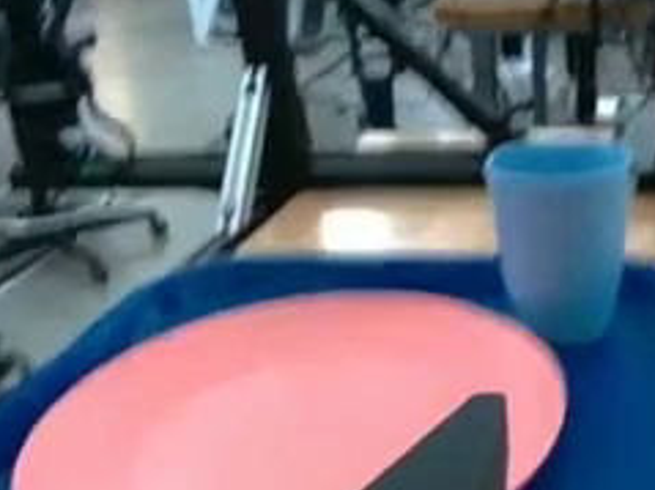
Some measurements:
Input: If I'm looking through this camera, how far away is the spot at pixel 524,291, in inches? Just the number.
Output: 18.5
Input: If I'm looking through this camera, how far away is the spot at pixel 582,420, in inches? Just the number.
Output: 15.7
Input: If I'm looking through this camera, how far away is the spot at pixel 171,461, in inches? Just the number.
Output: 16.1
Input: If I'm looking through this camera, how far away is the spot at pixel 376,231, in inches? Just the number.
Output: 27.4
Input: If I'm looking through this camera, how far away is the spot at pixel 445,80, in inches? Just the number.
Output: 29.6
Input: If I'm looking through this camera, how far away is the spot at pixel 267,15, in inches? Just the number.
Output: 30.3
Input: Camera distance of the spot at pixel 470,474, in inches? Just the number.
Output: 3.2
Input: How much distance lies between the spot at pixel 171,461 and the spot at pixel 470,474, point to point, in inches? Just the number.
Output: 13.6
